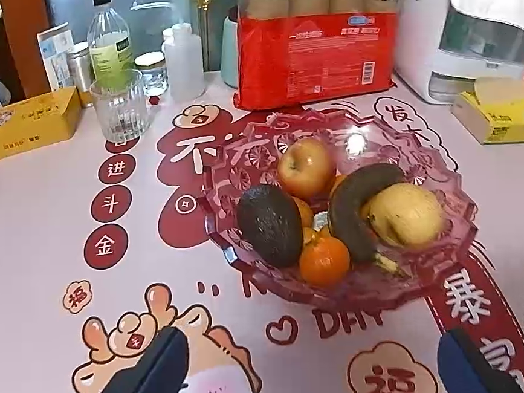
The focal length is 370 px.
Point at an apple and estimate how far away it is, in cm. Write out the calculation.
Pixel: (305, 170)
Edge pixels: (283, 155), (330, 182)
Size in the image = √((330 - 283)² + (182 - 155)²) = 54 px
Real size ≈ 5.8 cm
Distance from the camera = focal length · real size / size in the image = 370 · 5.8 / 54 = 39.7 cm
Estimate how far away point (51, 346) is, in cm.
28.8
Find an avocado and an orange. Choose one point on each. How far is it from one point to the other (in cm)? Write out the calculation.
Avocado: at (268, 216), depth ≈ 31.9 cm
Orange: at (326, 259), depth ≈ 31.6 cm
Gap in the image plane ≈ 6.2 cm
Depth gap = 31.9 - 31.6 = 0.3 cm
Straight-line distance = √(gap in the image plane² + depth gap²) = √(6.2² + 0.3²) = 6.2 cm
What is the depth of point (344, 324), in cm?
34.2
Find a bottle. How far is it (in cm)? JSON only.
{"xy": [110, 49], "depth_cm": 47.7}
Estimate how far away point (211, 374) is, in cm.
29.8
